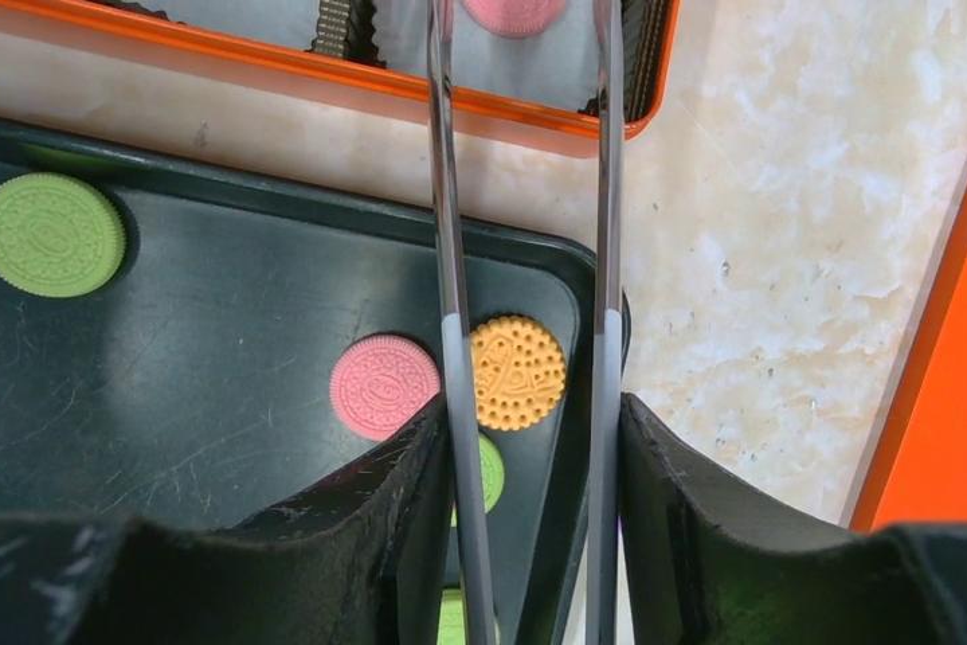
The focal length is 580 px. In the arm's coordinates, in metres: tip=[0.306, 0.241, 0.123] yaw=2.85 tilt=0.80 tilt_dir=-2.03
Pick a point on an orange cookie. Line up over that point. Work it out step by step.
Orange cookie: at (517, 352)
Going straight down, the gripper lands at: (504, 355)
Error right in the picture ~ 0.006 m
Error up in the picture ~ 0.002 m
Picture right, in the arm's axes = (cos(yaw), sin(yaw)) = (cos(2.85), sin(2.85)) = (-0.958, 0.287)
Picture up, in the arm's axes = (-sin(yaw), cos(yaw)) = (-0.287, -0.958)
Move = error right * picture right + error up * picture up = 0.006 * (-0.958, 0.287) + 0.002 * (-0.287, -0.958) = (-0.006, 0.000) m
Goal = tip + move = (0.306, 0.241) + (-0.006, 0.000) = (0.300, 0.241) m
Distance to move = sqrt((-0.006)**2 + 0.000**2) = 0.006 m
Already lined up (within 0.02 m)? 0.006 < 0.02, so yes
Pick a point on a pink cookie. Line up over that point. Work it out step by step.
Pink cookie: at (386, 376)
Going straight down, the gripper lands at: (504, 355)
Error right in the picture ~ -0.049 m
Error up in the picture ~ -0.008 m
Picture right, in the arm's axes = (cos(yaw), sin(yaw)) = (cos(2.85), sin(2.85)) = (-0.958, 0.287)
Picture up, in the arm's axes = (-sin(yaw), cos(yaw)) = (-0.287, -0.958)
Move = error right * picture right + error up * picture up = -0.049 * (-0.958, 0.287) + (-0.008) * (-0.287, -0.958) = (0.049, -0.006) m
Goal = tip + move = (0.306, 0.241) + (0.049, -0.006) = (0.355, 0.235) m
Distance to move = sqrt(0.049**2 + (-0.006)**2) = 0.049 m
Already lined up (within 0.02 m)? 0.049 >= 0.02, so no
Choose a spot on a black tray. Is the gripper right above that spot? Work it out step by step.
Black tray: at (161, 417)
Going straight down, the gripper lands at: (504, 355)
Error right in the picture ~ -0.137 m
Error up in the picture ~ -0.024 m
Picture right, in the arm's axes = (cos(yaw), sin(yaw)) = (cos(2.85), sin(2.85)) = (-0.958, 0.287)
Picture up, in the arm's axes = (-sin(yaw), cos(yaw)) = (-0.287, -0.958)
Move = error right * picture right + error up * picture up = -0.137 * (-0.958, 0.287) + (-0.024) * (-0.287, -0.958) = (0.138, -0.016) m
Goal = tip + move = (0.306, 0.241) + (0.138, -0.016) = (0.444, 0.225) m
Distance to move = sqrt(0.138**2 + (-0.016)**2) = 0.139 m
Lined up (within 0.02 m)? 0.139 >= 0.02, so no
